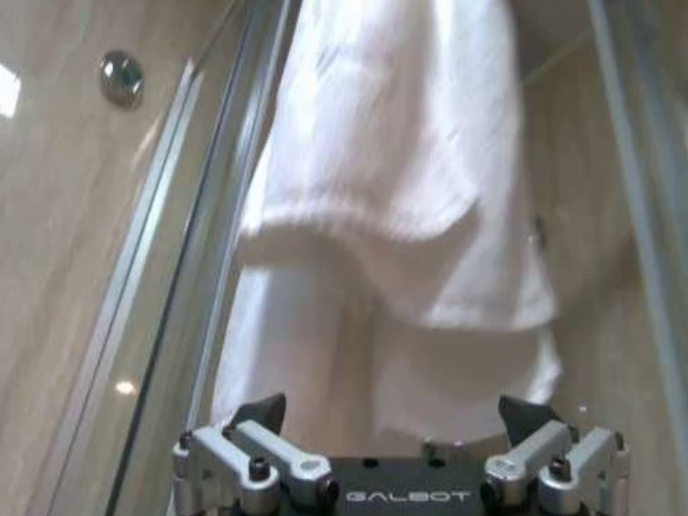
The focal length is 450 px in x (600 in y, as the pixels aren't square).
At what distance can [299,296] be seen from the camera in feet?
1.271

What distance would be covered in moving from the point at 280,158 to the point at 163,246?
0.687 m

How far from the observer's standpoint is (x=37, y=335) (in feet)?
2.689

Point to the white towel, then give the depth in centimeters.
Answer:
[401, 171], 37.5 centimeters

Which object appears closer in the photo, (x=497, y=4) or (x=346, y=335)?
(x=346, y=335)

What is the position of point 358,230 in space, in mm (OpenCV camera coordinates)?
(10, -15, 324)

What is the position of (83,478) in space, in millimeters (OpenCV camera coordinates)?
(-428, 272, 752)

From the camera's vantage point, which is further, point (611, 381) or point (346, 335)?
point (611, 381)

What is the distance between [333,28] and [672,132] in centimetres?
47.1

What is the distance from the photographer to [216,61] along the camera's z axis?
1.073 metres

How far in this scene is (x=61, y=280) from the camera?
86.6 centimetres

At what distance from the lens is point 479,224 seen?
364 millimetres

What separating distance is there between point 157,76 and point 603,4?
0.966 metres

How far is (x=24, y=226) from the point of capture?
0.852 m

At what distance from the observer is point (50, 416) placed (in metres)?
0.797

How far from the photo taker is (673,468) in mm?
793

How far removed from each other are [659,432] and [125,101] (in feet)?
4.081
